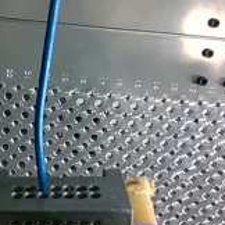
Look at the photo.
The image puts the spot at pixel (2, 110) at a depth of 45 cm.
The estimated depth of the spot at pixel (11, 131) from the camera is 46 cm.
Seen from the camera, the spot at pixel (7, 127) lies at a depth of 45 cm.
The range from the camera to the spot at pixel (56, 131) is 46 cm.
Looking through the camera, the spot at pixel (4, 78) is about 44 cm away.
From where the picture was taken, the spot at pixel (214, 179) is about 51 cm away.
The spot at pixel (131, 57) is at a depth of 45 cm.
